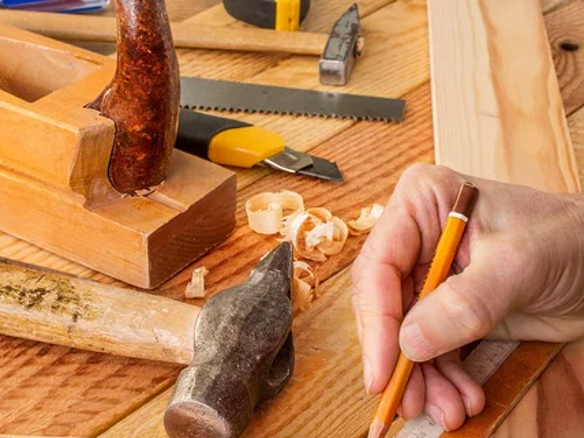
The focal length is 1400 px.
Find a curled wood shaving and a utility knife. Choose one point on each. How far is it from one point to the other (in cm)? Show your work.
Curled wood shaving: pixel (317, 234), depth ≈ 74.8 cm
Utility knife: pixel (247, 146), depth ≈ 79.8 cm
Gap in the image plane ≈ 6.3 cm
Depth gap = 79.8 - 74.8 = 5.0 cm
Straight-line distance = √(gap in the image plane² + depth gap²) = √(6.3² + 5.0²) = 8.0 cm
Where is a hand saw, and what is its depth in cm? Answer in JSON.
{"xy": [285, 100], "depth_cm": 86.9}
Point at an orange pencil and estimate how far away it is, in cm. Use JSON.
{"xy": [429, 285], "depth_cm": 64.7}
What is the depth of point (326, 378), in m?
0.680
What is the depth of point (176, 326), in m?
0.662
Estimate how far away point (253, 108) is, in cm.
86.4
